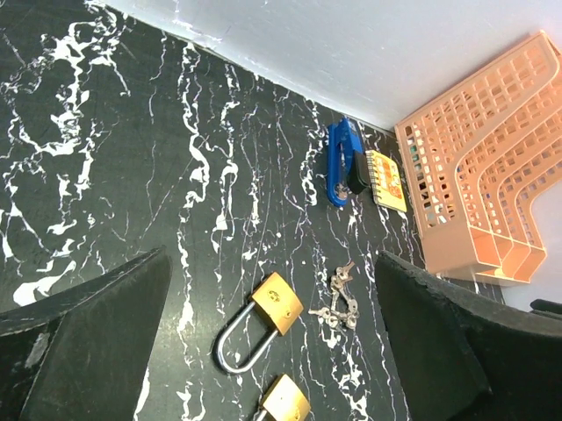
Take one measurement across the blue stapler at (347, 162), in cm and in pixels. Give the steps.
Real span ≈ 6.2 cm
Opposite edges: (327, 162), (366, 162)
Span in the image = 366 - 327 = 39 px
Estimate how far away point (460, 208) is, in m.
0.575
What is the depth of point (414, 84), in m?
0.610
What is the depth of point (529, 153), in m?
0.651
